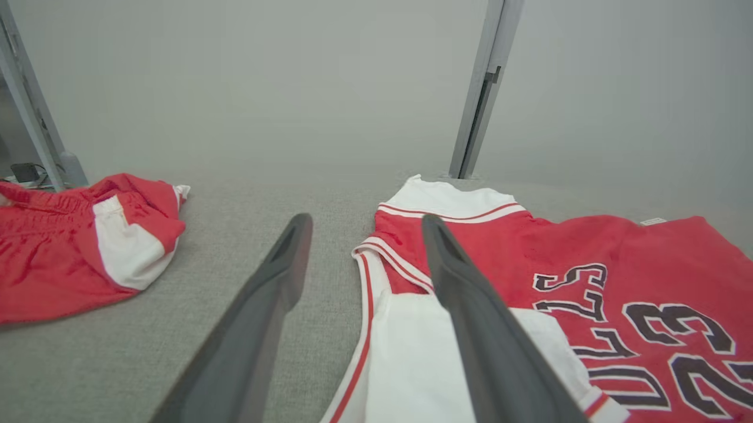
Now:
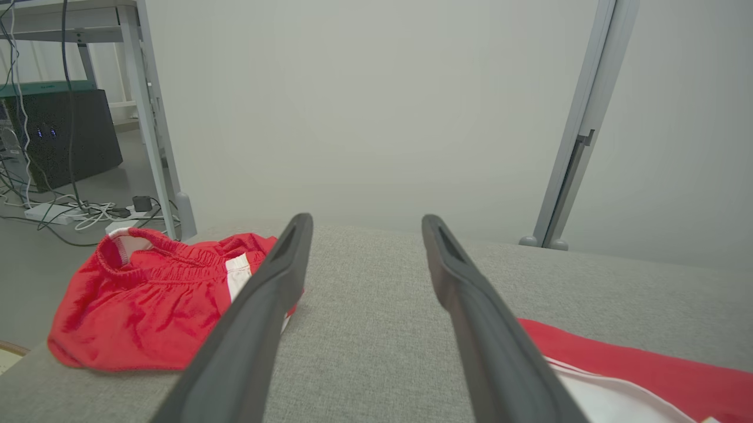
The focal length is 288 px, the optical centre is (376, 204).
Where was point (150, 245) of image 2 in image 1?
[8, 201]
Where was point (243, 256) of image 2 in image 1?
[115, 198]
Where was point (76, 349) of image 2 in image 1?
out of view
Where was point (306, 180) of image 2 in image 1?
[214, 127]
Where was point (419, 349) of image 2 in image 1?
[313, 270]
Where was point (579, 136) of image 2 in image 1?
[487, 74]
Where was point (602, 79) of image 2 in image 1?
[507, 12]
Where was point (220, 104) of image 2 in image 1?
[94, 39]
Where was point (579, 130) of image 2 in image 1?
[487, 67]
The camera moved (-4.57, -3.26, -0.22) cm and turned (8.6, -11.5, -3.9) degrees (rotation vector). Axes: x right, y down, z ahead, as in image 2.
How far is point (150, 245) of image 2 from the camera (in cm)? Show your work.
Same point in image 1: (8, 201)
Lens distortion: too large to triangulate
Depth: about 32.9 cm
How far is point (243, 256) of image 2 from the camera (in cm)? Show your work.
Same point in image 1: (115, 198)
Lens distortion: too large to triangulate
Depth: about 29.6 cm
